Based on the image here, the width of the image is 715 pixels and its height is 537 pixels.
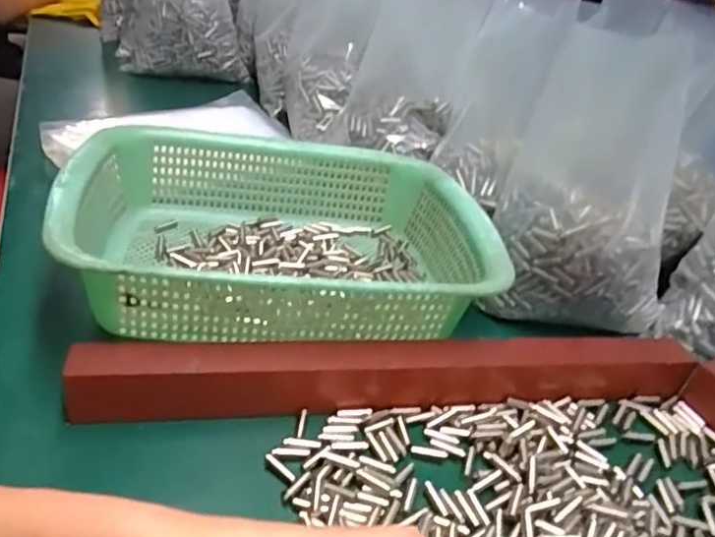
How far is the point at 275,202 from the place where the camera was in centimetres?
53.0

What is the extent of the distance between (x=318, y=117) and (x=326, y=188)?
17.8 cm

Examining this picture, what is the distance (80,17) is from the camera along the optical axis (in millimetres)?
969

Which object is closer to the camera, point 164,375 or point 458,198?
point 164,375

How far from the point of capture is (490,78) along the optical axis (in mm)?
511

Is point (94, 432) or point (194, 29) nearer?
point (94, 432)

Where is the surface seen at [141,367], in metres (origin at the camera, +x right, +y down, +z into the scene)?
(-0.118, 0.054, 0.317)

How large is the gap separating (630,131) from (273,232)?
0.29m

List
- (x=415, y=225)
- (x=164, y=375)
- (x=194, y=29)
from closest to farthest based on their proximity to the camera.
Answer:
(x=164, y=375), (x=415, y=225), (x=194, y=29)

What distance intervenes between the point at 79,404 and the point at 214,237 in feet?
0.65

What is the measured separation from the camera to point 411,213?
1.743 ft

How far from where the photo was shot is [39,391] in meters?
0.33

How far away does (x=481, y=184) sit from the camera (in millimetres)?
513

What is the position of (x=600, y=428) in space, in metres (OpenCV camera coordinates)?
(0.156, 0.103, 0.388)

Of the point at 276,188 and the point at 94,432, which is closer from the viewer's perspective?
the point at 94,432

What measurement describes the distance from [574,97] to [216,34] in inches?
21.38

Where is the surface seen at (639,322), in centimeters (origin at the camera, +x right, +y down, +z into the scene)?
(22.0, 4.2, 47.2)

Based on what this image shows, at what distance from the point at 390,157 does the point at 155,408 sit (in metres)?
0.31

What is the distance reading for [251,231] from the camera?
0.51 metres

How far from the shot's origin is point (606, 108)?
1.422ft

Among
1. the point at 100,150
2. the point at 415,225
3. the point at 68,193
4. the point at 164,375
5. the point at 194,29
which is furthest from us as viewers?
the point at 194,29

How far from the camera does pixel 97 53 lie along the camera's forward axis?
2.628 feet

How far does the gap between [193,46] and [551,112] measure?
21.01 inches
